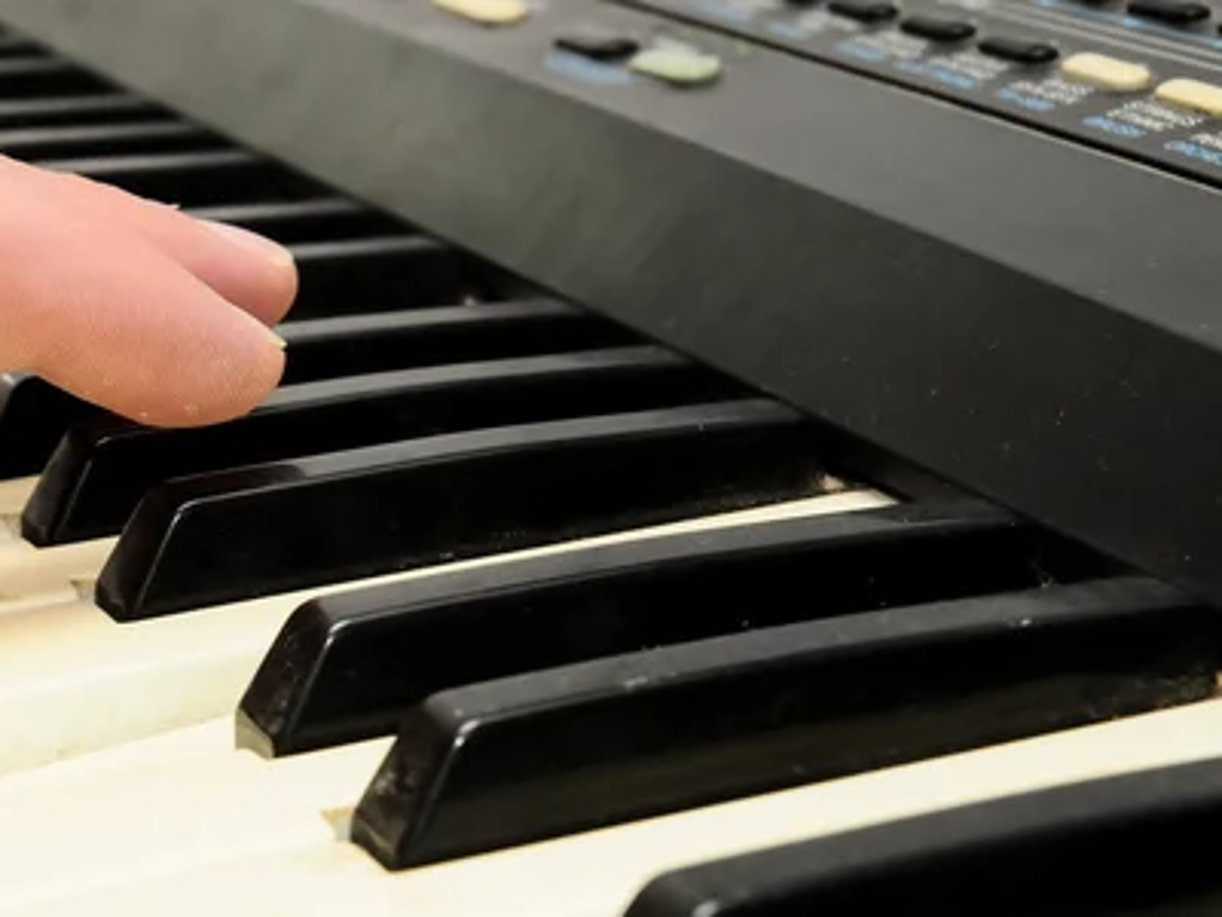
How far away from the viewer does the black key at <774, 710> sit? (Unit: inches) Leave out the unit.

12.2

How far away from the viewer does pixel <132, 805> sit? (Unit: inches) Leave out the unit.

12.0

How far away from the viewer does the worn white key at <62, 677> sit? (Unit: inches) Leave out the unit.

13.1

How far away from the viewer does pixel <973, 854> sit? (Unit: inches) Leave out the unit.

11.1

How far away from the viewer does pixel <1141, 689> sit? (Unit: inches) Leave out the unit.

12.8

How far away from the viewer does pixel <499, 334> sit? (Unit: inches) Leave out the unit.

15.9

